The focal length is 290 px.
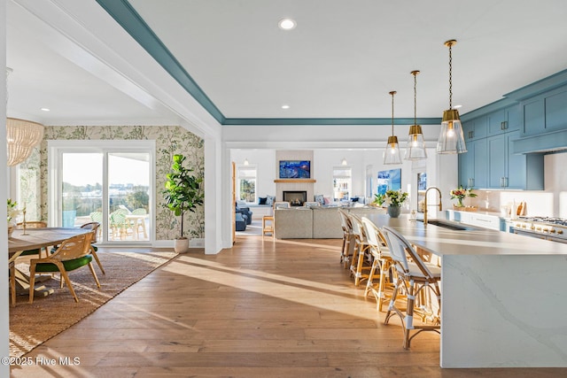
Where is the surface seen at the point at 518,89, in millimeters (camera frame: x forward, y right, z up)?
(4094, 3304, 1394)

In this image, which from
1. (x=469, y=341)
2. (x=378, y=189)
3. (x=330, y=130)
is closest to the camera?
(x=469, y=341)

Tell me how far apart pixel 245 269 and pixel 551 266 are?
3.53 m

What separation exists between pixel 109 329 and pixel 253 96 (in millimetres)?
3468

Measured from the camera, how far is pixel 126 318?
2834 millimetres

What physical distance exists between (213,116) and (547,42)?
445cm

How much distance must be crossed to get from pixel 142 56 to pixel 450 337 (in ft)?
10.7

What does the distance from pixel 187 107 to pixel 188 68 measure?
1.64 ft

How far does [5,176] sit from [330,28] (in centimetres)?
244

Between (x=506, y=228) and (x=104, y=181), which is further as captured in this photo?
(x=104, y=181)

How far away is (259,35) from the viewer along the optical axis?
2650 mm

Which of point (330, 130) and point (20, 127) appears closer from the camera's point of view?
point (20, 127)

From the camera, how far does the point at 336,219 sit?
7102mm

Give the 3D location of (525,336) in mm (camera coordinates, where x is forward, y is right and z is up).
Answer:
(2014, 1674, -1022)

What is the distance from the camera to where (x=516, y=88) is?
4.06 m

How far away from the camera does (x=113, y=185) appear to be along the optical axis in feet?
19.9

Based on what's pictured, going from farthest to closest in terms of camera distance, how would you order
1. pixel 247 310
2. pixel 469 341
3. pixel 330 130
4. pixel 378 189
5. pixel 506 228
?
pixel 378 189
pixel 330 130
pixel 506 228
pixel 247 310
pixel 469 341

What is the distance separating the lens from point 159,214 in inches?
238

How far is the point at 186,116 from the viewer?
3793 mm

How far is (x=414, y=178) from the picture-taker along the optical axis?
8945mm

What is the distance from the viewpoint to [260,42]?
9.14 ft

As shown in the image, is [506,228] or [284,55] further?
[506,228]

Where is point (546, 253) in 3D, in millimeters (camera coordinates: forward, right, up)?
(1926, 1736, -427)
